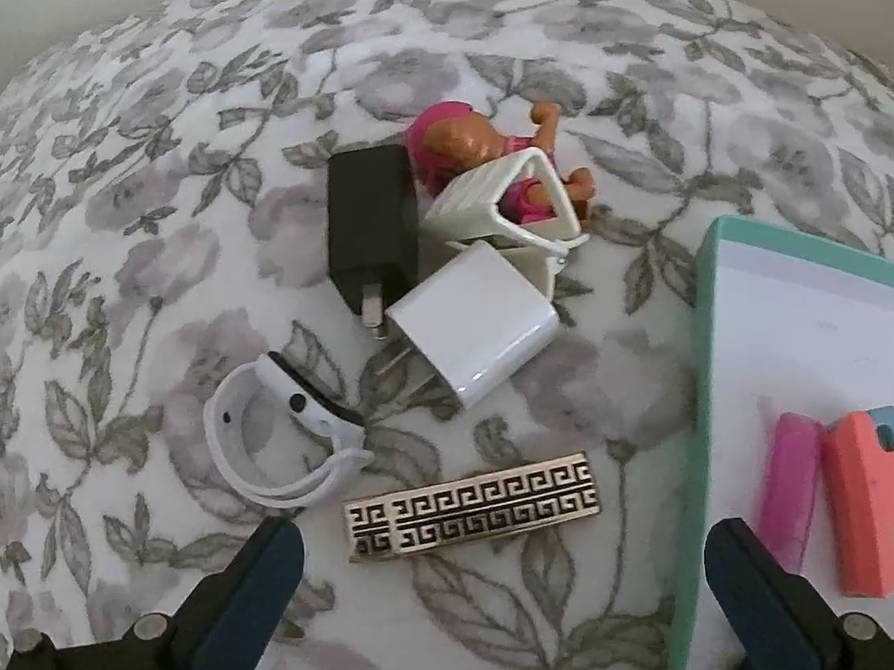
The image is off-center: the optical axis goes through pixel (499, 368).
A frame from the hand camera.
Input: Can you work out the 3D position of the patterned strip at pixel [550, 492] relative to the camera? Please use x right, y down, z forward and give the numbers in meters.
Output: (0.015, 0.033, 0.148)
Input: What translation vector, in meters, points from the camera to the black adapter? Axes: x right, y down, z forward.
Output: (-0.045, -0.069, 0.158)
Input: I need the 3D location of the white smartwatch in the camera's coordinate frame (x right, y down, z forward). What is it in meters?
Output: (-0.072, -0.003, 0.143)
